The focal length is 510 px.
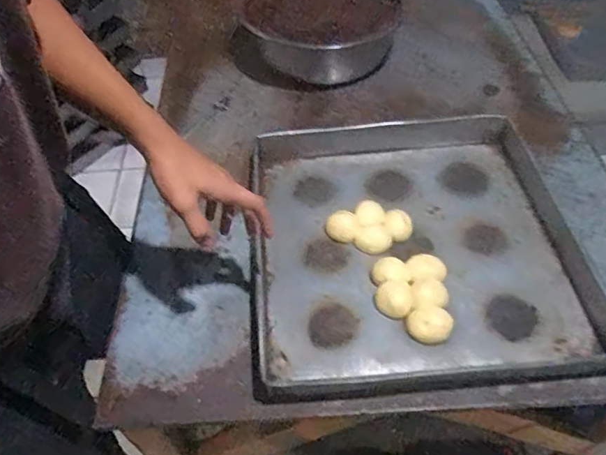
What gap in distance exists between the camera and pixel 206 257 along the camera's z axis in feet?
2.631

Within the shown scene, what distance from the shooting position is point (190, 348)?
0.714 m

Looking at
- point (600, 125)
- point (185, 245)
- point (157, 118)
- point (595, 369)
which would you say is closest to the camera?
point (157, 118)

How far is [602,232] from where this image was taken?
81.9cm

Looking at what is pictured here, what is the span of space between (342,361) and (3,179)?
1.528 feet

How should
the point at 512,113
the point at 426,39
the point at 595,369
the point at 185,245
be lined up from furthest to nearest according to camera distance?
1. the point at 426,39
2. the point at 512,113
3. the point at 185,245
4. the point at 595,369

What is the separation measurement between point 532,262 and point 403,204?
215 millimetres

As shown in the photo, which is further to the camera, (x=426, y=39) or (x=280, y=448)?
(x=426, y=39)

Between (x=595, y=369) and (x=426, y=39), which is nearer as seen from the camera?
(x=595, y=369)

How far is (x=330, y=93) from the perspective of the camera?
1066 millimetres

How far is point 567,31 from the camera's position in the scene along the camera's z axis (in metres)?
2.070

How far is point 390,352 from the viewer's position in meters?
0.688

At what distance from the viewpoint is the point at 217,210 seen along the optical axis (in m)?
0.656

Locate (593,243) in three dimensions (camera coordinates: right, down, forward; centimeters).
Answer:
(44.7, 2.3, 80.6)

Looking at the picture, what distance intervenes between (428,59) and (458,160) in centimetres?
31.8

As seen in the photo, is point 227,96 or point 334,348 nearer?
point 334,348

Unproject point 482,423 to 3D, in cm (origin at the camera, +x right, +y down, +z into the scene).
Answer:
(26.9, 29.4, 79.7)

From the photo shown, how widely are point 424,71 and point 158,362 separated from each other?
794 mm

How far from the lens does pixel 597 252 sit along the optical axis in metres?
0.799

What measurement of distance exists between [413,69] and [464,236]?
1.430 feet

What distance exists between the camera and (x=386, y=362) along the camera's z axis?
2.219 ft

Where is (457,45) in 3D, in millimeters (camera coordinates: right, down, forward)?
(364, -430, 1194)

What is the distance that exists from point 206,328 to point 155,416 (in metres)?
0.130
